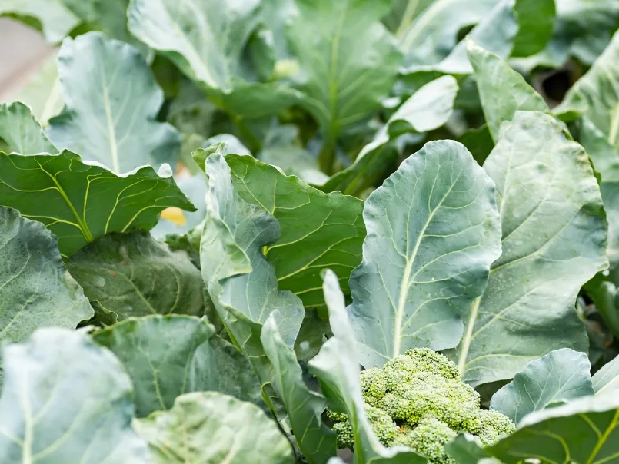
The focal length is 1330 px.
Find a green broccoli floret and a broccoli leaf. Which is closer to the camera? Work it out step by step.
Green broccoli floret: pixel (421, 407), depth ≈ 97.7 cm
Broccoli leaf: pixel (536, 252), depth ≈ 111.0 cm
Compare the depths: 97.7 < 111.0
Closer: green broccoli floret
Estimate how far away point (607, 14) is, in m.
1.488
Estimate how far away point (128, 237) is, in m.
1.079
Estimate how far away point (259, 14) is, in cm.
139.9
